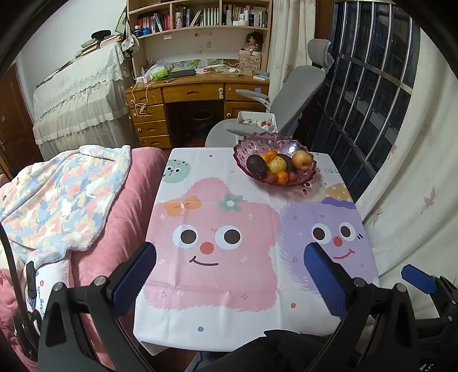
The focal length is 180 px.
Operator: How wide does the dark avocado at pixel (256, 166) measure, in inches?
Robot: 2.1 inches.
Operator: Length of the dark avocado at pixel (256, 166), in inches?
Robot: 3.0 inches.
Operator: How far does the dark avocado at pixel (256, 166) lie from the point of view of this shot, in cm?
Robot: 48.9 centimetres.
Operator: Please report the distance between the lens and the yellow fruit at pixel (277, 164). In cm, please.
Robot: 51.4 centimetres.
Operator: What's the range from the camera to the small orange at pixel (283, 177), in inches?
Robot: 19.4 inches.
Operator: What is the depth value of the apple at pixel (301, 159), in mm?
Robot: 501 millimetres.
